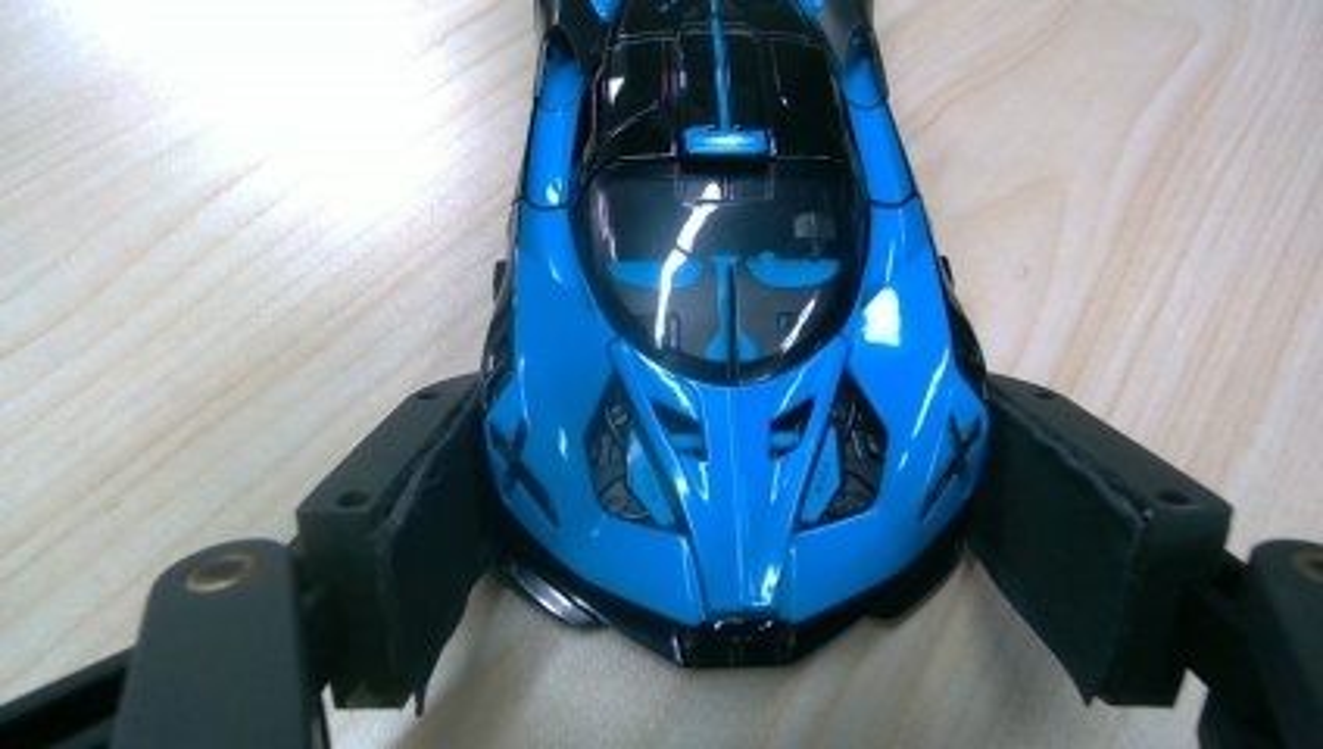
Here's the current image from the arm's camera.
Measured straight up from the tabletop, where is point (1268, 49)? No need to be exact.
0 centimeters
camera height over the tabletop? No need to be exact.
10 centimeters
